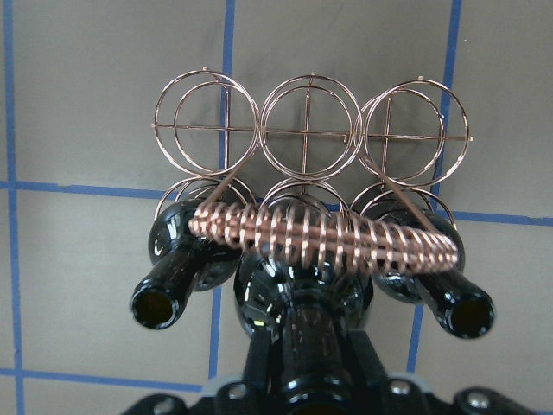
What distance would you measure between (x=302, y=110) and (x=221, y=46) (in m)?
0.111

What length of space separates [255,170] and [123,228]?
16.8cm

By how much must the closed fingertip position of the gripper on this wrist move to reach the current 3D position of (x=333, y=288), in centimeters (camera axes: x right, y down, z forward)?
(1.3, -2.0, 2.5)

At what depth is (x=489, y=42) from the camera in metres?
0.422

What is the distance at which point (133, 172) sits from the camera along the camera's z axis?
458mm

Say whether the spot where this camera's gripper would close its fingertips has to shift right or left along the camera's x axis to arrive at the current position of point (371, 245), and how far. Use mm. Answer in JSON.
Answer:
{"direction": "right", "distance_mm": 21}

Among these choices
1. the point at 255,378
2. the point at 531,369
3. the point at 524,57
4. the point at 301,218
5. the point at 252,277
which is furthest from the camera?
the point at 531,369

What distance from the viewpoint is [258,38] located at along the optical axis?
43.0cm

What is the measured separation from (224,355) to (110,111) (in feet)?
1.034

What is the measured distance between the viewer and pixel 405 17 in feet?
1.382

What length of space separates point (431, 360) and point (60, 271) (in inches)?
18.00

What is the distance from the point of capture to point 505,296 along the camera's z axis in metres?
0.466

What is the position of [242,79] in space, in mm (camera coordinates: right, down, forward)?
(-39, -140, 437)

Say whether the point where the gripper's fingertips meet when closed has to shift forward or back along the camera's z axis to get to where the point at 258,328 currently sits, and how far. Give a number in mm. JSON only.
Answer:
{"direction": "forward", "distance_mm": 33}

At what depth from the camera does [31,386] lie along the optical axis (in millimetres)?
505

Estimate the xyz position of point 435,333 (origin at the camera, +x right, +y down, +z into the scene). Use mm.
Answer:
(186, 149, 475)

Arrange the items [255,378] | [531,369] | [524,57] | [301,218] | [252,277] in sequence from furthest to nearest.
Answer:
[531,369]
[524,57]
[252,277]
[301,218]
[255,378]

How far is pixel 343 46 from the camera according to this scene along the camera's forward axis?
1.404ft

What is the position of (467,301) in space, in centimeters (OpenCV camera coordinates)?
(9.5, 4.7, 20.2)

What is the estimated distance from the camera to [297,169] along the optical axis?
45.0cm

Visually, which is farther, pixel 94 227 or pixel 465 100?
pixel 94 227

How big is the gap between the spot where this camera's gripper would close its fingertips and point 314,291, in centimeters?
2.7

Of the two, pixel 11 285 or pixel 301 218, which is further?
pixel 11 285

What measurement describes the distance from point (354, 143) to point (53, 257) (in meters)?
0.374

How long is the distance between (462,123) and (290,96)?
0.189 m

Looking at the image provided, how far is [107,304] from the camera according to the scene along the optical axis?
48.4cm

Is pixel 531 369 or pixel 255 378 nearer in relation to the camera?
pixel 255 378
